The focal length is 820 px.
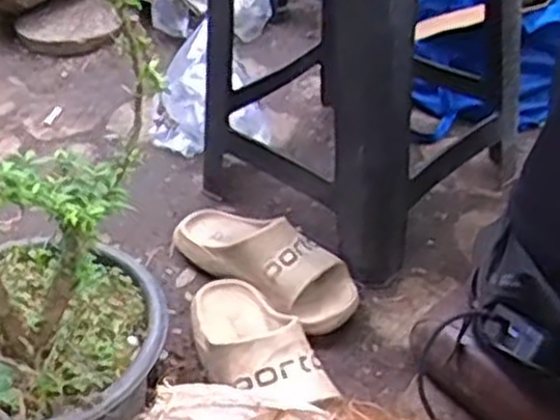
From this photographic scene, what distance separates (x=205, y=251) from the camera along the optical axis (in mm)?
1090

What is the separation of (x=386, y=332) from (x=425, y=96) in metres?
0.497

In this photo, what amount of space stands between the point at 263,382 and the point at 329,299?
0.646ft

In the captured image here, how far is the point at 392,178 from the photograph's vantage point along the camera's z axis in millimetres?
1046

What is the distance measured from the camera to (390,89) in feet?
3.319

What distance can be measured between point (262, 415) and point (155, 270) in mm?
387

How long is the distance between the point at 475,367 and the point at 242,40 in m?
0.975

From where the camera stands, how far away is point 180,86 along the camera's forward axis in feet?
4.438

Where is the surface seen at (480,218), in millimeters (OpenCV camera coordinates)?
(275, 13, 1151)

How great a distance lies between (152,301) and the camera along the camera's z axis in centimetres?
89.1

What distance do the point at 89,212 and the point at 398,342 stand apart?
48.9 cm

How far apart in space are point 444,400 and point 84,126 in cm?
84.3

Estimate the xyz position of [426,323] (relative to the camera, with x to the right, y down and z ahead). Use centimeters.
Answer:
(15.9, 12.4, 90.0)

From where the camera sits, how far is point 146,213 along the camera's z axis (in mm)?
1221

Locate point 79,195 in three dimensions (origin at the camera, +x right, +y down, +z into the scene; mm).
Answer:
(-161, -11, 657)

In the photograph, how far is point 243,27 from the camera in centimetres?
165.0

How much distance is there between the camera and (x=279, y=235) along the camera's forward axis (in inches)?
40.66

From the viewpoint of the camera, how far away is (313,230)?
115.7 cm
